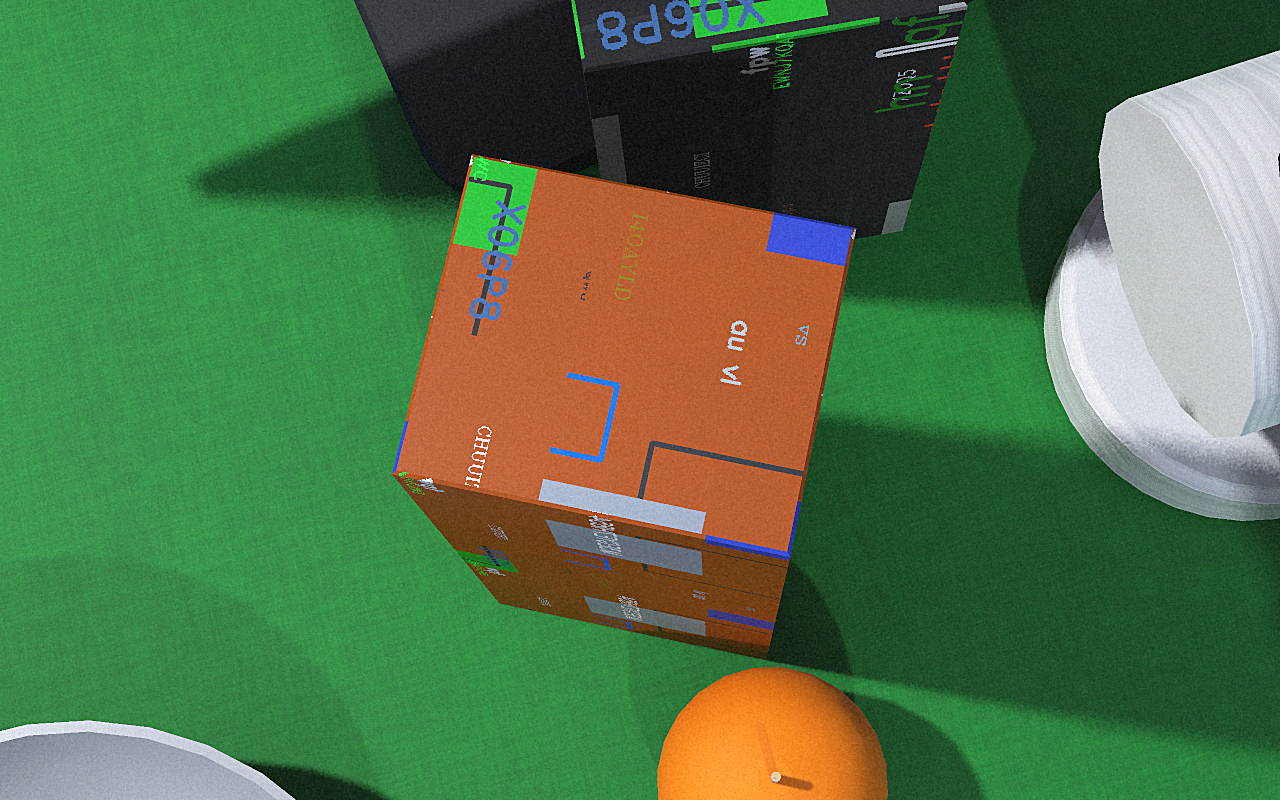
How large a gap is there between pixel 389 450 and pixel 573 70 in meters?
0.132

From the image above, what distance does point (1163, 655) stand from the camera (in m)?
0.567

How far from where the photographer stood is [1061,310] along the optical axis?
22.04 inches

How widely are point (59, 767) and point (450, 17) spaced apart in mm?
257

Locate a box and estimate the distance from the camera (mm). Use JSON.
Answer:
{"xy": [624, 400], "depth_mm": 387}

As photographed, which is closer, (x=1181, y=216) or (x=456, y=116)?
(x=1181, y=216)

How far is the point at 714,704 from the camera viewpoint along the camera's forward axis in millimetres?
521

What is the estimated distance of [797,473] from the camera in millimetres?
383

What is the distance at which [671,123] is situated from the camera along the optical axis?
0.481 metres

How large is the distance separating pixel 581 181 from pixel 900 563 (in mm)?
220

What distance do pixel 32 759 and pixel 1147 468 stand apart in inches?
12.76

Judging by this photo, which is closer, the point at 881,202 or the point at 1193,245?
the point at 1193,245

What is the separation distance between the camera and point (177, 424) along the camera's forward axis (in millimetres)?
595

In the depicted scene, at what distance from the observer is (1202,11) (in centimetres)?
61.3

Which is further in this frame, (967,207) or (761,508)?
(967,207)

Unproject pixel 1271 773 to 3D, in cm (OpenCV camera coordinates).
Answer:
(18.2, 10.8, 55.8)

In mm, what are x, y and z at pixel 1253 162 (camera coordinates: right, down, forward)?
(139, -54, 436)

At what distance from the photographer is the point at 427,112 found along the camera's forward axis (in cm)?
60.5
